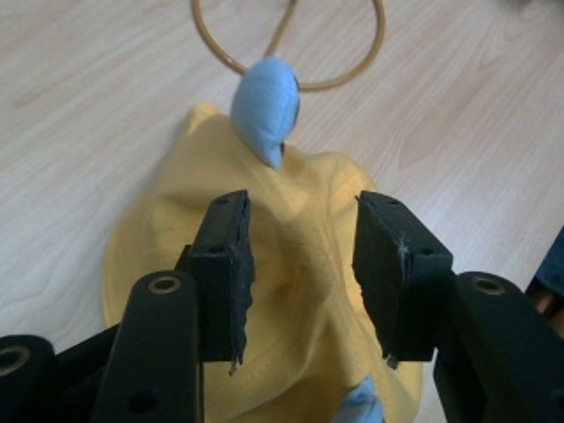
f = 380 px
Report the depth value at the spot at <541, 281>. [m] 0.325 meters.
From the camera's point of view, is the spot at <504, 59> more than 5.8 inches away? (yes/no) Yes.
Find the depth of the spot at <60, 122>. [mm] 255 millimeters.
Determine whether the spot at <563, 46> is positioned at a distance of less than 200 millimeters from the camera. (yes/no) No.
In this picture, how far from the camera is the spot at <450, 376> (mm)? 72 millimeters.
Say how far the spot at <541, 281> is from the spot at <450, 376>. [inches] 12.4 inches.
